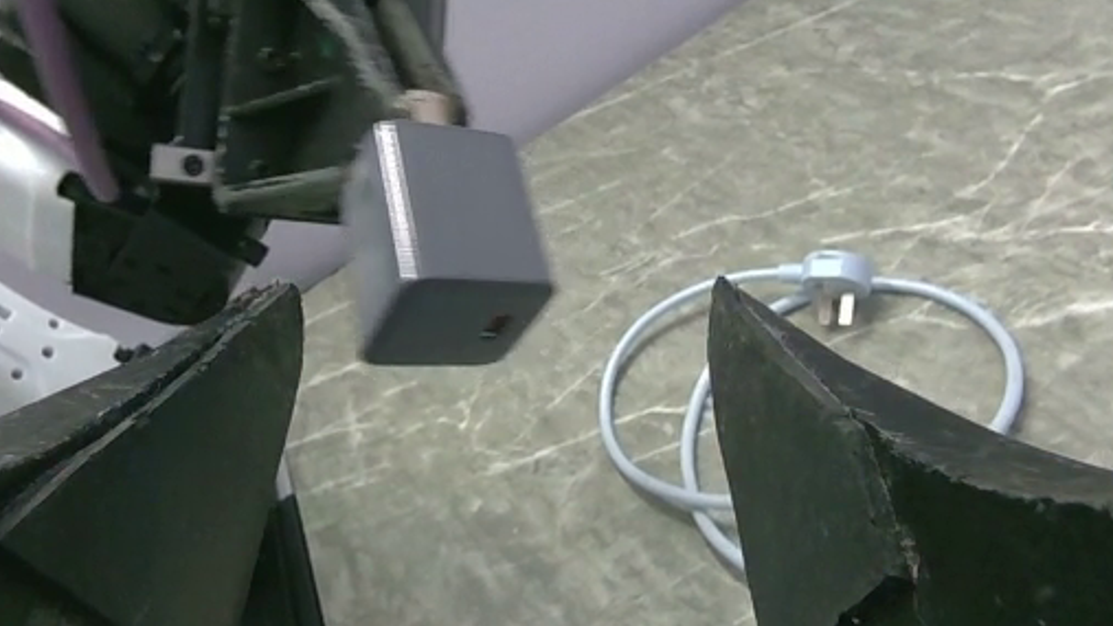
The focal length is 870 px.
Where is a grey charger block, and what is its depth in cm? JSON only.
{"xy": [453, 275], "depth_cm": 13.4}
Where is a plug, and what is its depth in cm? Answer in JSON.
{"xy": [837, 280], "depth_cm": 46.1}
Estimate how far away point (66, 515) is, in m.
0.077
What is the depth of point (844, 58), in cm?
67.4
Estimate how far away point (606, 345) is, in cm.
54.7
